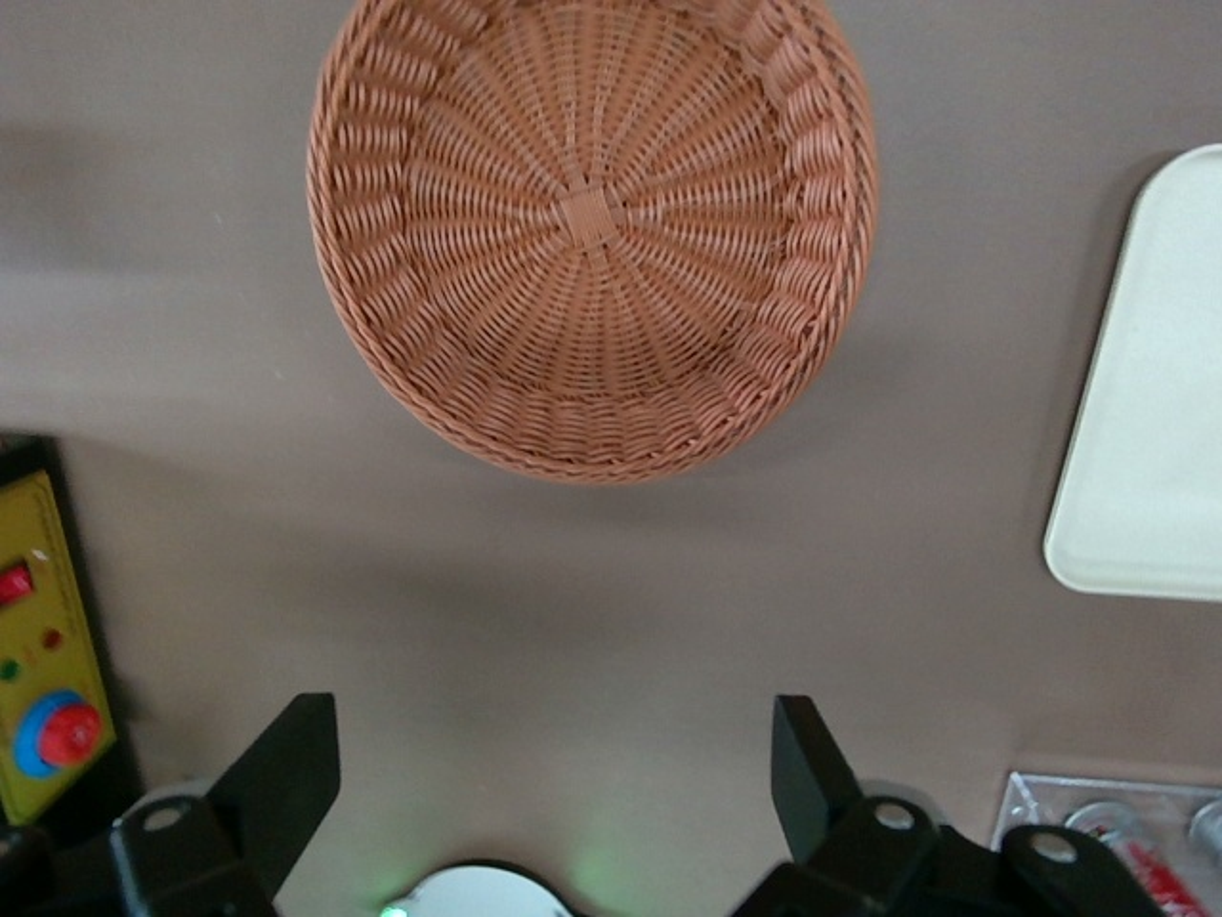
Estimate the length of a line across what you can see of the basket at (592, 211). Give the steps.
Actual span ≈ 28.8 cm
Opposite edges: (316, 241), (869, 241)
Span in pixels = 869 - 316 = 553 px
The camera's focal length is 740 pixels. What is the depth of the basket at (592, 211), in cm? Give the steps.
Distance = focal length · actual span / span in pixels = 740 · 28.8 / 553 = 38.5 cm
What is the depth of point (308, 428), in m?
0.497
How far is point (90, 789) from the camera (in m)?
0.570
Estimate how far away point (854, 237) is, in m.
0.369
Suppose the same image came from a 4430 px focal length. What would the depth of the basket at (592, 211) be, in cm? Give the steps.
Distance = focal length · actual span / span in pixels = 4430 · 28.8 / 553 = 230.7 cm
